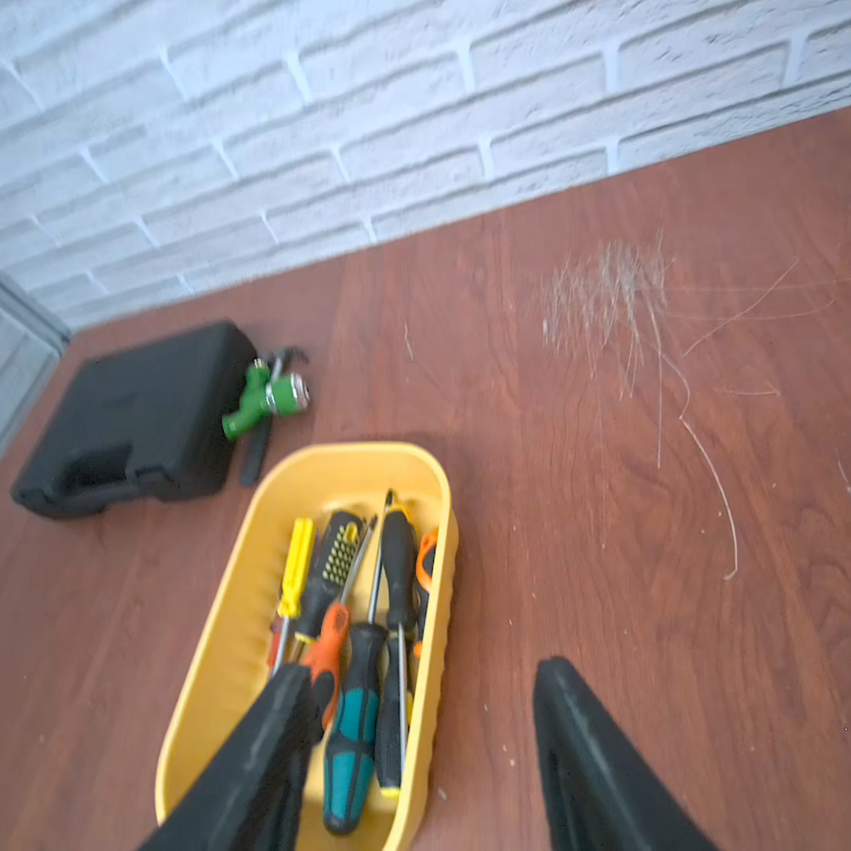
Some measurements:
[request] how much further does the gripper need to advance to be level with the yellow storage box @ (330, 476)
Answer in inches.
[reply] I'd say 10.7 inches.
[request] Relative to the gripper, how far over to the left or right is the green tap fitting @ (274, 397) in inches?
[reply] 6.4 inches left to line up with the green tap fitting @ (274, 397).
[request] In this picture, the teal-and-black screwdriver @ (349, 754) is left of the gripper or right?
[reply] That's left.
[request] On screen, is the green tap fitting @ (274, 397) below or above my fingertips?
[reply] In the frame, the green tap fitting @ (274, 397) is above the fingertips.
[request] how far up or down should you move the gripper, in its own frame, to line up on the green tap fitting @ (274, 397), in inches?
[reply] The up/down offset of the green tap fitting @ (274, 397) from the tool axis, in the gripper's own frame, is 4.4 inches down.
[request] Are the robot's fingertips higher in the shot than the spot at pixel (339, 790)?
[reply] Yes.
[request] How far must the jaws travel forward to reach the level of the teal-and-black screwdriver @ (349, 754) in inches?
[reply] Estimated 4.2 inches.
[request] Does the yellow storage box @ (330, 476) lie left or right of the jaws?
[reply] That's left.
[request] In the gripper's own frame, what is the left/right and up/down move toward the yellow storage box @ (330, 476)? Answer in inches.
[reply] The in-plane displacement from the gripper axis to the yellow storage box @ (330, 476) amounts to 3.3 inches left and 5.1 inches down.
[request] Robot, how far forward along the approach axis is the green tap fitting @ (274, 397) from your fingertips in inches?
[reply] 15.0 inches along the approach axis.
